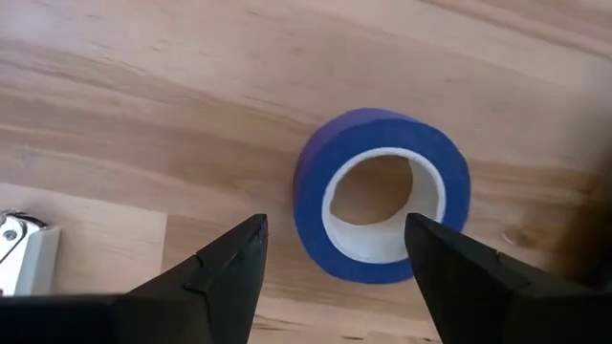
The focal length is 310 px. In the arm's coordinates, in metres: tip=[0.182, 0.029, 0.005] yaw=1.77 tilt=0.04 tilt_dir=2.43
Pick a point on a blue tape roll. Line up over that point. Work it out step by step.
Blue tape roll: pixel (382, 196)
Going straight down, the gripper lands at: (337, 203)
Gap right in the image ≈ 0.018 m
Gap up in the image ≈ 0.003 m
Image right, in the arm's axes = (cos(yaw), sin(yaw)) = (cos(1.77), sin(1.77)) = (-0.198, 0.980)
Image up, in the arm's axes = (-sin(yaw), cos(yaw)) = (-0.980, -0.198)
Move = gap right × image right + gap up × image up = 0.018 × (-0.198, 0.980) + 0.003 × (-0.980, -0.198) = (-0.007, 0.017) m
Goal = tip + move = (0.182, 0.029) + (-0.007, 0.017) = (0.175, 0.046) m
Distance to move = √((-0.007)² + 0.017²) = 0.018 m
Lined up already (within 0.02 m)? 0.018 < 0.02, so yes
